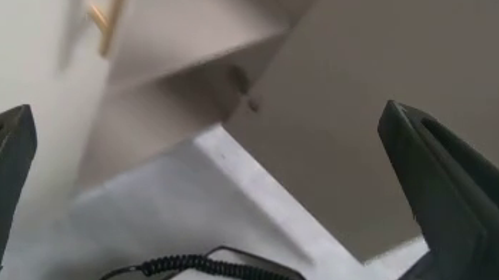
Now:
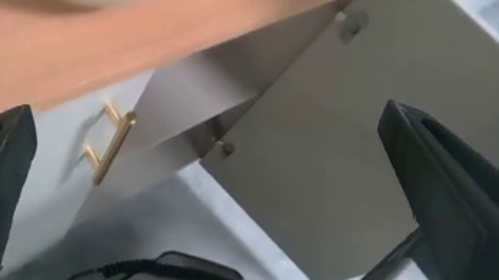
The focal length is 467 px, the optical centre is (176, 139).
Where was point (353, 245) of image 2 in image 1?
hidden
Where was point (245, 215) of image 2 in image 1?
[301, 216]
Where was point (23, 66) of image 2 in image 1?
out of view
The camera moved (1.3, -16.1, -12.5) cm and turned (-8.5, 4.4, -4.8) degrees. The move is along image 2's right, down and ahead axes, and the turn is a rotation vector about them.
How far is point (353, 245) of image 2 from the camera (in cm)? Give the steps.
Match in image 1: hidden, so can't triangulate
Depth ≈ 87.7 cm
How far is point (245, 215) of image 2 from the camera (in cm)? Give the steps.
Match in image 1: (301, 216)
Lens distortion: small
Without the rotation = (301, 216) rotated by (8.5, -4.4, 4.8) degrees = (258, 154)
Parallax in y = 154 − 215 = -61 px
Pixels from centre = 154 − 139 = 15 px
Depth = (focal length × move down − pixels from centre × move ahead) / parallax = (467 × (-16.1) − 15 × (-12.5)) / (-61) = (-7518.7 − (-187.5)) / (-61) = -7331.2 / (-61) = 120.2 cm
